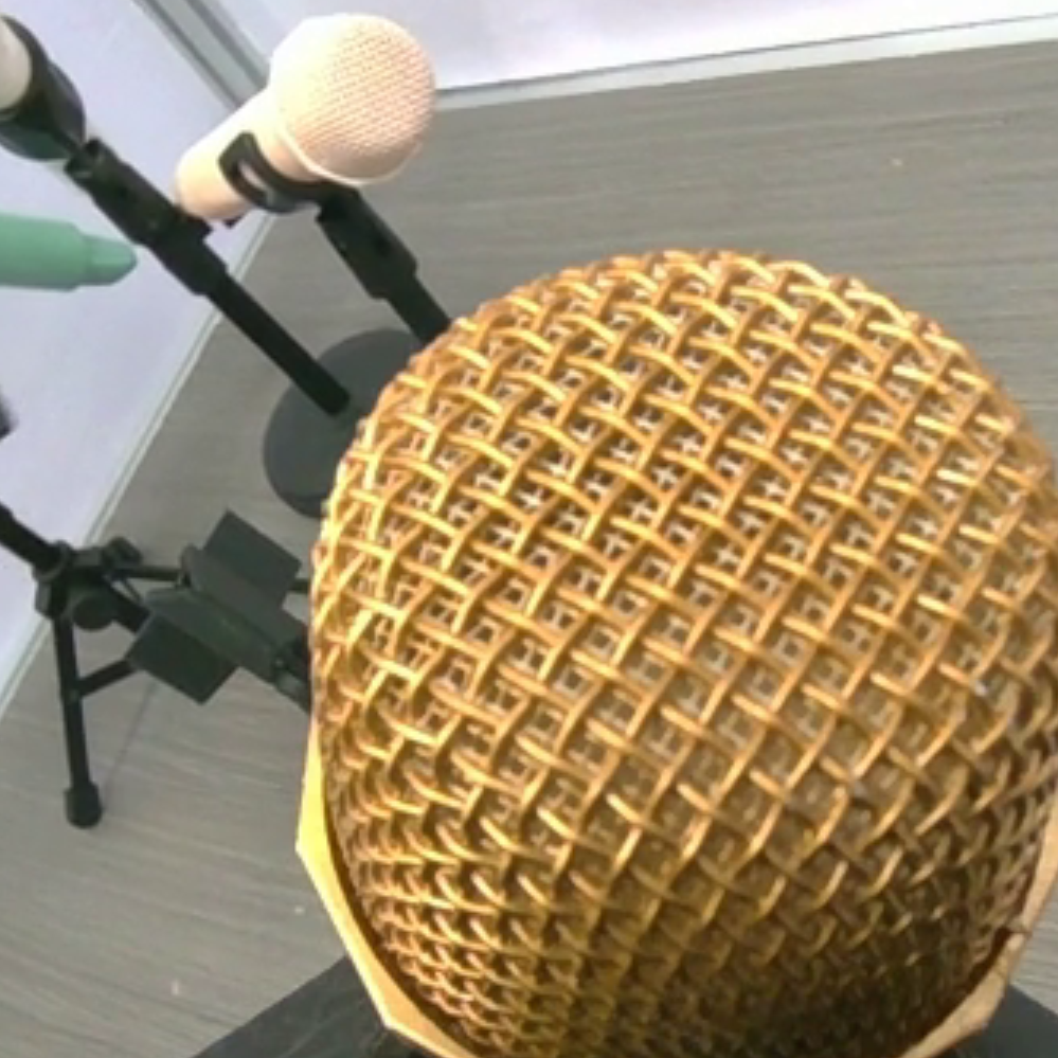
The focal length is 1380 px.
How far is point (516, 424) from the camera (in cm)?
7.8
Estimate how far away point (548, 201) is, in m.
0.749
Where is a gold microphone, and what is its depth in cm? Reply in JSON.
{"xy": [694, 624], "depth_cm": 7.5}
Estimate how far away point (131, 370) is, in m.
0.880
